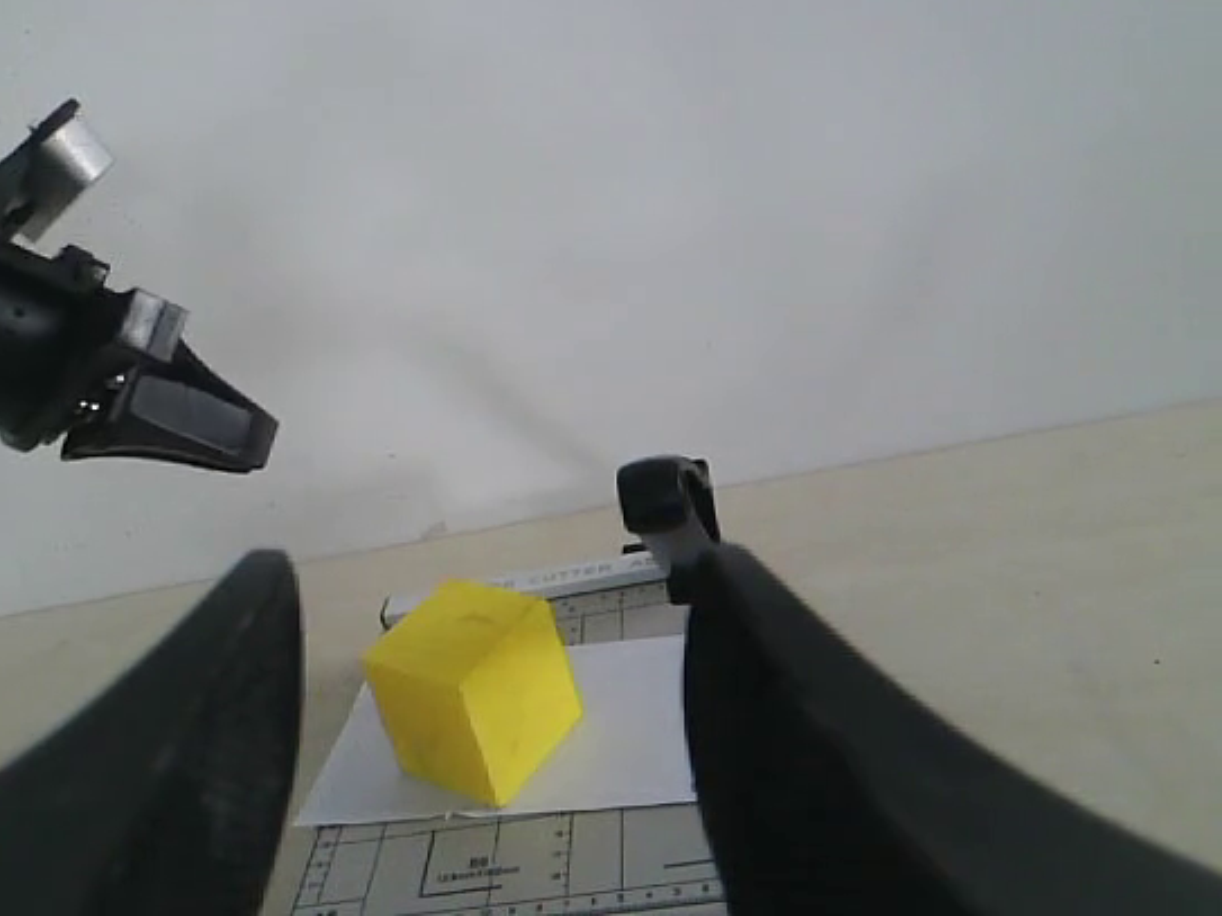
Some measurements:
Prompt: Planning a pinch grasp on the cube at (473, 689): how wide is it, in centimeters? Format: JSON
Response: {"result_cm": 8.4}

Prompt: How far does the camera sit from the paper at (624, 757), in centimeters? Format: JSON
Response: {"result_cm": 46.8}

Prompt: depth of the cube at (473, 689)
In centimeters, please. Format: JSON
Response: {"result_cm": 44.4}

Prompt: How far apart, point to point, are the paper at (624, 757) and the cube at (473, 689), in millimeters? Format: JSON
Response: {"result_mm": 76}

